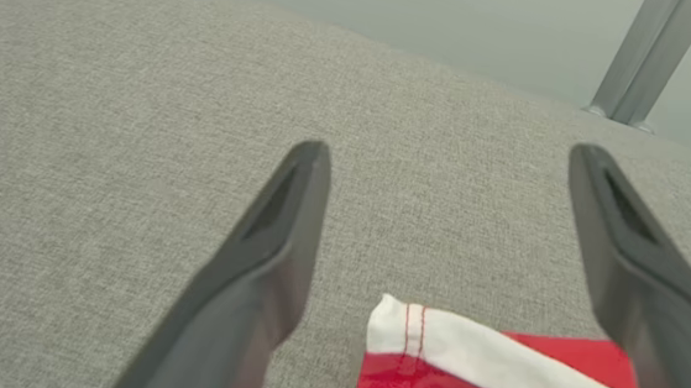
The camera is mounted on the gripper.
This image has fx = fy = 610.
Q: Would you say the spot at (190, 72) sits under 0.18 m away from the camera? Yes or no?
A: no
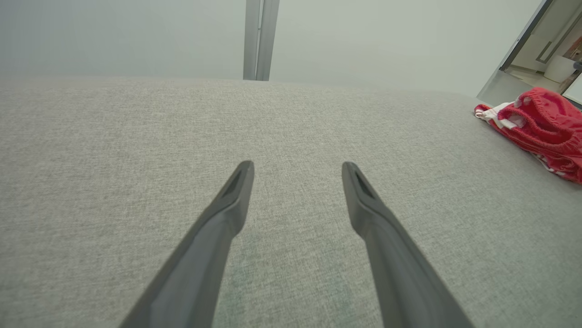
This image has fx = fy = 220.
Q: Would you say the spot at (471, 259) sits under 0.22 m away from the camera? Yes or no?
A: yes
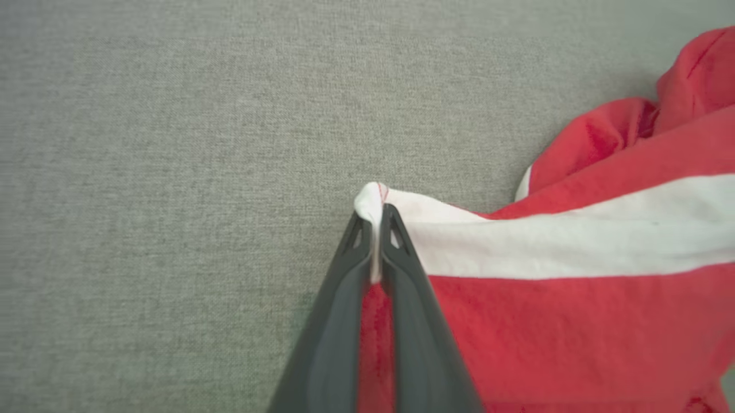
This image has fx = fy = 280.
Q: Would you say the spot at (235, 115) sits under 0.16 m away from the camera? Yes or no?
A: yes
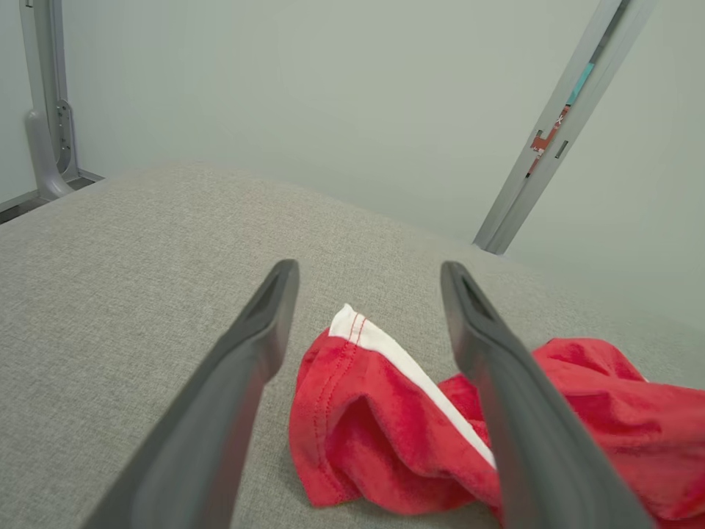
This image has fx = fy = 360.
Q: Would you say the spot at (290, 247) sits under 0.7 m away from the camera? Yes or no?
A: yes
